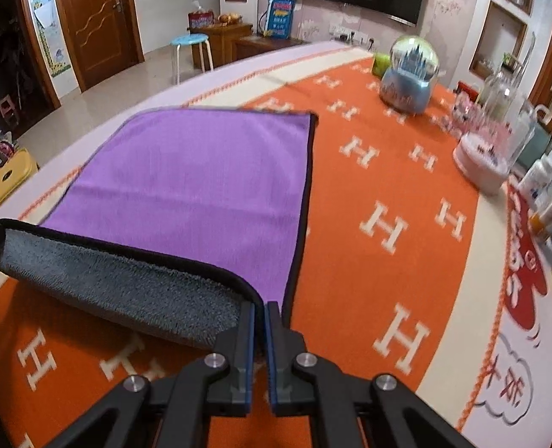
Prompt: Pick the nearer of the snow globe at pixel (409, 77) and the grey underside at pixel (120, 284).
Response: the grey underside

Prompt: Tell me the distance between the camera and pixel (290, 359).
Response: around 7.9 centimeters

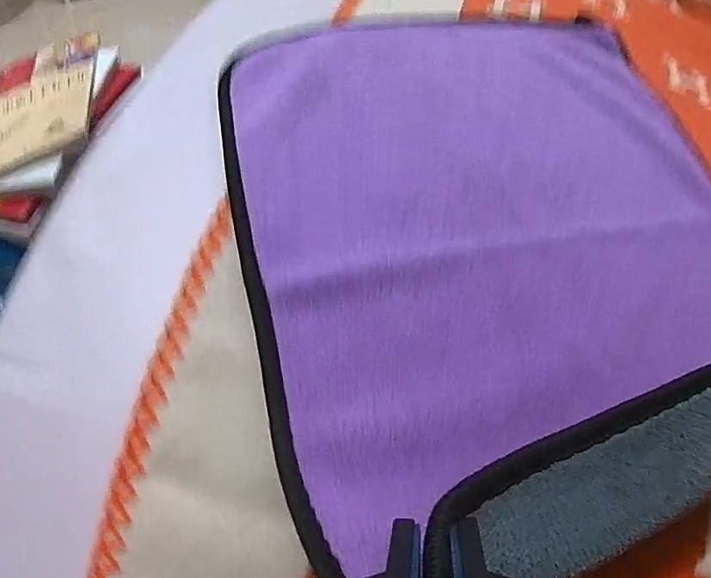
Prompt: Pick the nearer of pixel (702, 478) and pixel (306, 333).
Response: pixel (702, 478)

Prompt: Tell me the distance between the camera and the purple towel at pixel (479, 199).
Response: around 24.8 centimeters

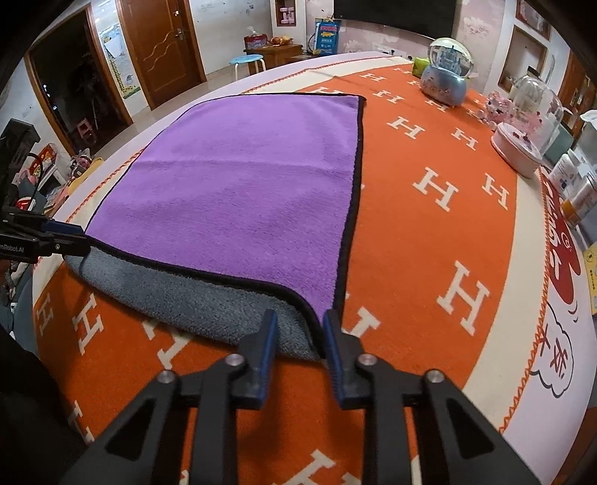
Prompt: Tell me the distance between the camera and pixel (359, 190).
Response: around 18.8 centimeters

